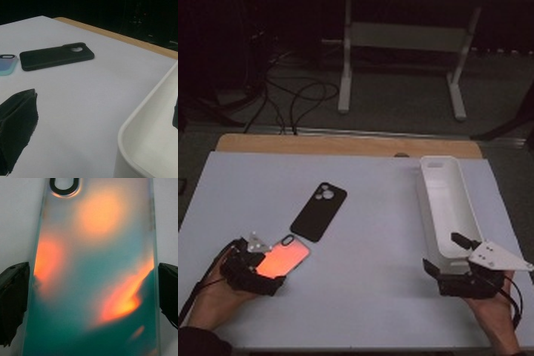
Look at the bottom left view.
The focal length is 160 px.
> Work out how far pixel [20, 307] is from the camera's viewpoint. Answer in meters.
0.073 meters
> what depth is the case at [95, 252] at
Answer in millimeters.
88 millimeters
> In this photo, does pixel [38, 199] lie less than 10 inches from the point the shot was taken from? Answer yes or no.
yes
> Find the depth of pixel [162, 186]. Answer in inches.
5.0 inches
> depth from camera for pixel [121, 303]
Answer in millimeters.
83 millimeters
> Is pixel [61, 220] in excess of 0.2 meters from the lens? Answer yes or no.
no
